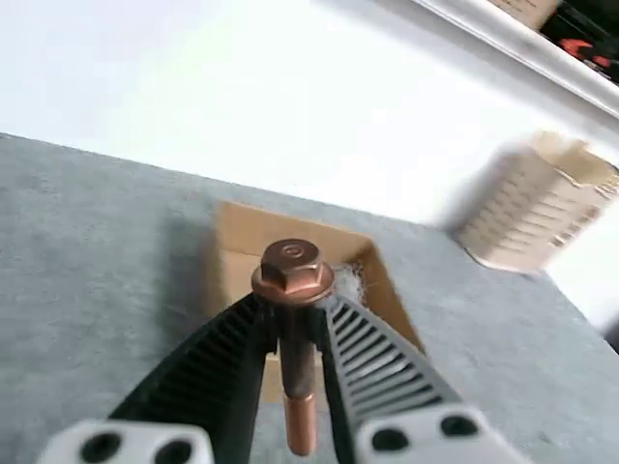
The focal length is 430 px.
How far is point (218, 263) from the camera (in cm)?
31.6
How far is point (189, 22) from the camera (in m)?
0.365
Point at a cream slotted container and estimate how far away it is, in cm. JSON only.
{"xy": [537, 207], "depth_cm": 54.3}
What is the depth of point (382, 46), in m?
0.427
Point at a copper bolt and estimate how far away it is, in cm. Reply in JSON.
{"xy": [293, 276], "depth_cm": 10.2}
